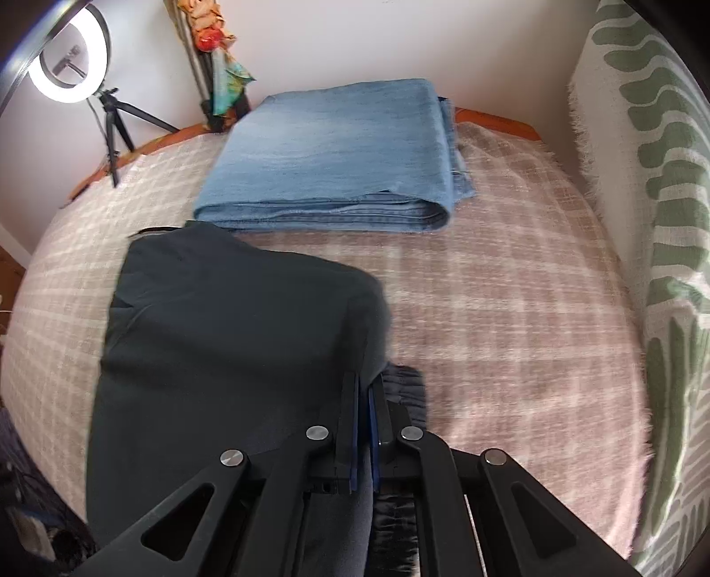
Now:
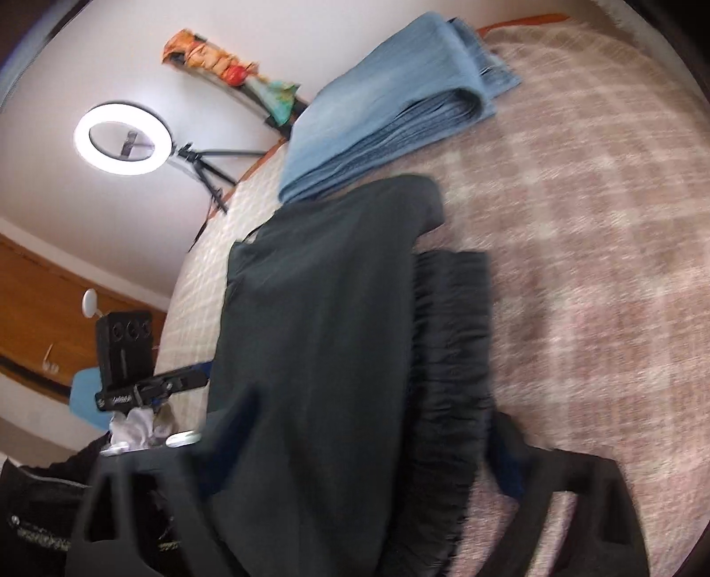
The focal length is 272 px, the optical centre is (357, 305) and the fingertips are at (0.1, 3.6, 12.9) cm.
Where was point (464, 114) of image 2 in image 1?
[422, 218]
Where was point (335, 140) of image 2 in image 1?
[279, 174]
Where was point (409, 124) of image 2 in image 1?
[368, 206]
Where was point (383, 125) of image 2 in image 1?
[345, 196]
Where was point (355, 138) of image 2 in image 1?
[306, 190]
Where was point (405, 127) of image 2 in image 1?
[363, 206]
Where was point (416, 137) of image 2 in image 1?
[367, 218]
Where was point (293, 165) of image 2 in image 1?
[223, 181]
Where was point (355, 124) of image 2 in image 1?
[307, 167]
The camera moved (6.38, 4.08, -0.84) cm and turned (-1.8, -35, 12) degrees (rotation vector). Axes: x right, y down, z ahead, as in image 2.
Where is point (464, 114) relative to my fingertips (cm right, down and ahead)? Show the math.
Same point in image 1: (422, 218)
Lens distortion: too large to triangulate
Depth ≈ 14.3 cm
Right of the camera ≈ 7.4 cm
Down from the camera ≈ -13.3 cm
From the fingertips = (right, down, depth) - fingertips = (7.4, -13.3, 14.3) - (0.1, 3.6, 12.9) = (7.3, -16.9, 1.4) cm
Between the fingers? no
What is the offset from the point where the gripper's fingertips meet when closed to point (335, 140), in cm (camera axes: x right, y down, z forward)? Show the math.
Same point in image 1: (279, 174)
Lens distortion: too large to triangulate
Depth ≈ 22.0 cm
Right of the camera ≈ -2.0 cm
Down from the camera ≈ -15.5 cm
From the fingertips = (right, down, depth) - fingertips = (-2.0, -15.5, 22.0) - (0.1, 3.6, 12.9) = (-2.1, -19.1, 9.1) cm
Between the fingers? no
